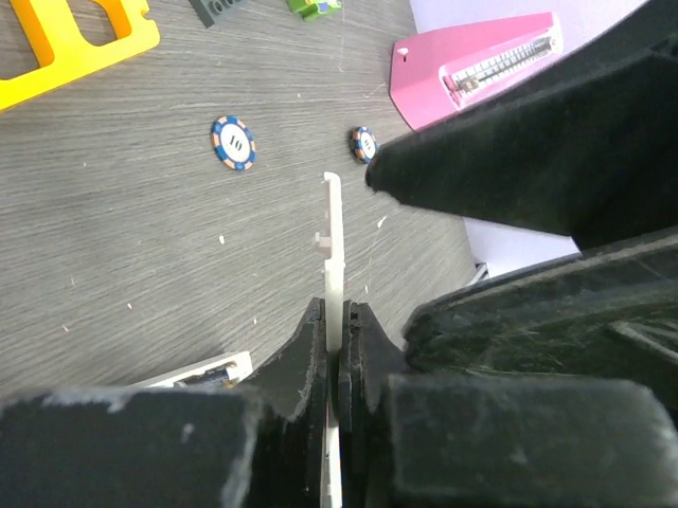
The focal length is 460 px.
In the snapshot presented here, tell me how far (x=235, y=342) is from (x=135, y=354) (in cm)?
7.2

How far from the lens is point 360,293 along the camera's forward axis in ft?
1.474

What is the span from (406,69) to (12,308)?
0.516 meters

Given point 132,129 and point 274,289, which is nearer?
point 132,129

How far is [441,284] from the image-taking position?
62.4 cm

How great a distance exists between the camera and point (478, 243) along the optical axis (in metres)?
0.781

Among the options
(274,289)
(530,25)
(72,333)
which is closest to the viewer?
(72,333)

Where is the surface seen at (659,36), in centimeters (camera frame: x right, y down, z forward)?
(7.4, -5.0, 10.3)

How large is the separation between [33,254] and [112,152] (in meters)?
0.072

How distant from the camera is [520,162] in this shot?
0.118 m

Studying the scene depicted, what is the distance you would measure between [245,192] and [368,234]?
17.4 centimetres

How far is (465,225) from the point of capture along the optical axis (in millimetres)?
752

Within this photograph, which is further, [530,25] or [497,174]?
[530,25]

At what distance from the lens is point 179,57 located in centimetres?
30.7

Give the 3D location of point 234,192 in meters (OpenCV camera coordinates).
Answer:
(-0.074, -0.044, 0.330)

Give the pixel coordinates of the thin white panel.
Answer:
(333, 233)

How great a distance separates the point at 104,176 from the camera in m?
0.251

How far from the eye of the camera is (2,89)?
0.202 metres
